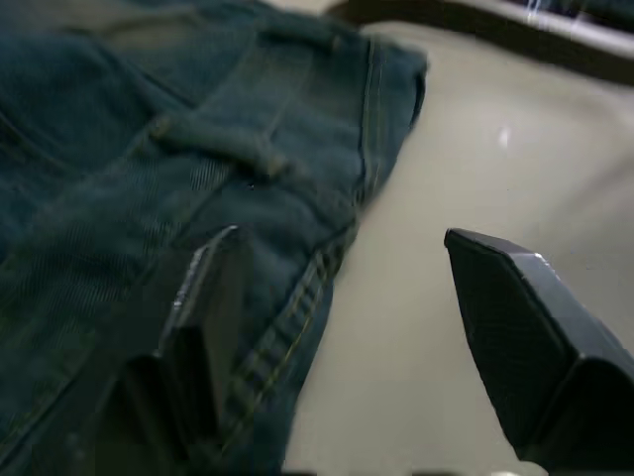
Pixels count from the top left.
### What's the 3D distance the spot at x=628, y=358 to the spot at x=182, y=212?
111 millimetres

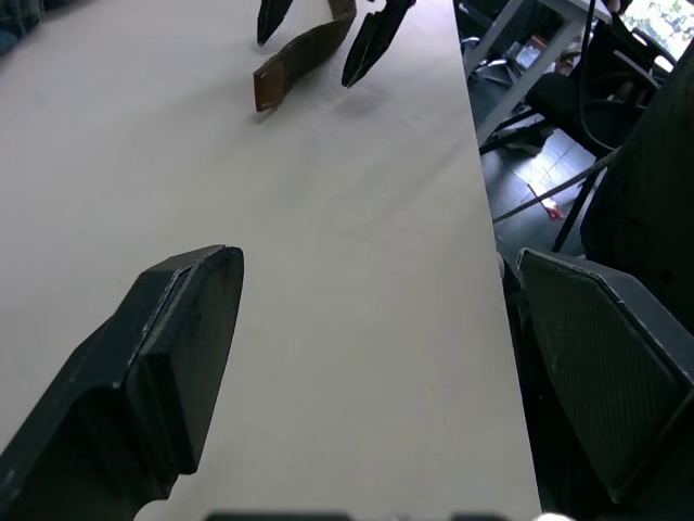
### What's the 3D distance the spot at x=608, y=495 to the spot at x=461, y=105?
430 millimetres

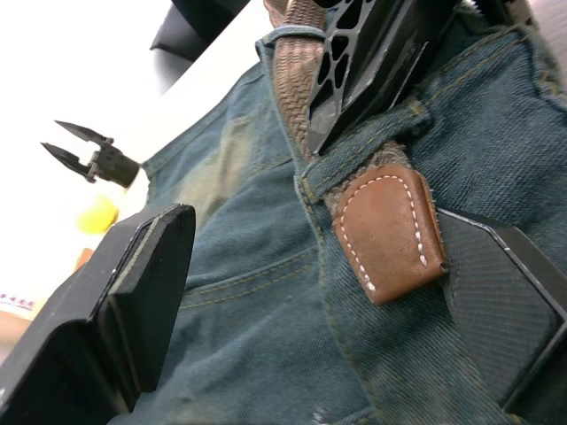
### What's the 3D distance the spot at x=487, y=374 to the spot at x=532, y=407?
9 millimetres

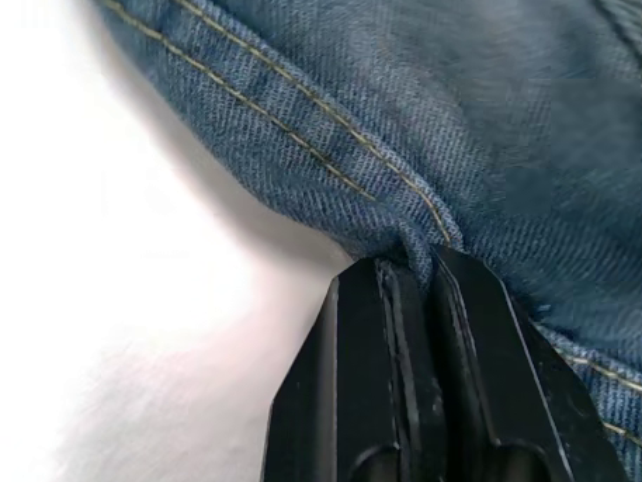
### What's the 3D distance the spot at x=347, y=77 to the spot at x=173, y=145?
42 millimetres

